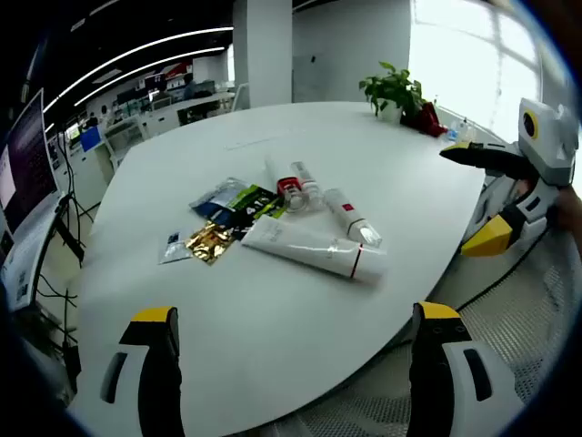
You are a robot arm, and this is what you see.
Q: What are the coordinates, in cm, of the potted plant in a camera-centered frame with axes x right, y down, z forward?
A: (51.1, -61.7, 72.6)
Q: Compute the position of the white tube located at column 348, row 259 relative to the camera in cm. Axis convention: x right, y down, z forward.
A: (6.3, 4.7, 21.2)
